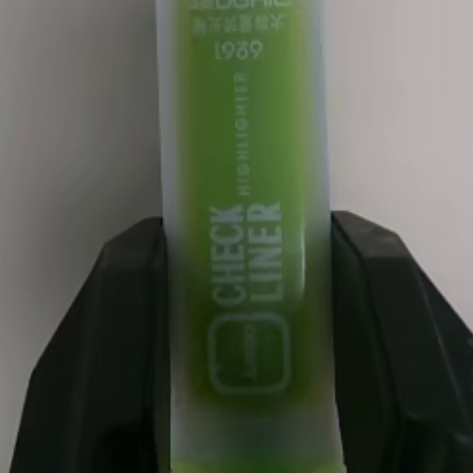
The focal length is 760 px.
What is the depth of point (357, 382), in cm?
9.6
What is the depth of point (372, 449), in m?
0.087
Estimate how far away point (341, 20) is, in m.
0.152
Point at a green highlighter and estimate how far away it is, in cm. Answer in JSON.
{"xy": [238, 0], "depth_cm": 11.0}
